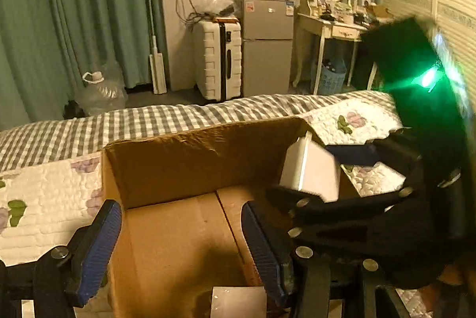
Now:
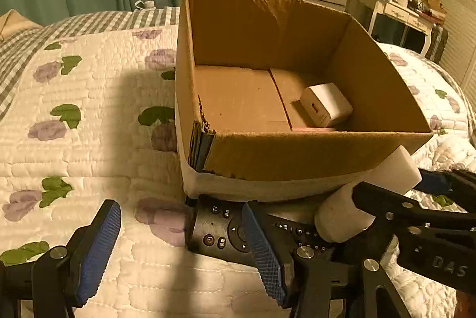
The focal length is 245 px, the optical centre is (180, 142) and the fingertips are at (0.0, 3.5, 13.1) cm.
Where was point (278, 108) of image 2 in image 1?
[227, 237]
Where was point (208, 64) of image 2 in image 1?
[148, 204]
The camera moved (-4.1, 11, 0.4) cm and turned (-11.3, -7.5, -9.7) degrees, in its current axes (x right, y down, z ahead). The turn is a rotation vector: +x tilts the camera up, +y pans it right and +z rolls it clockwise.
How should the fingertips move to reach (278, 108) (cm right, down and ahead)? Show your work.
Same point in image 1: (227, 237)
Lens distortion: too large to triangulate
Depth by eye ≈ 26.4 cm
Right of the camera ≈ 11.3 cm
Down from the camera ≈ -4.0 cm
From the fingertips = (right, down, depth) − fingertips = (11.3, -4.0, 26.4) − (0.0, 3.5, 13.1) = (11.3, -7.5, 13.3) cm
Would closing now pinch that exact spot? no
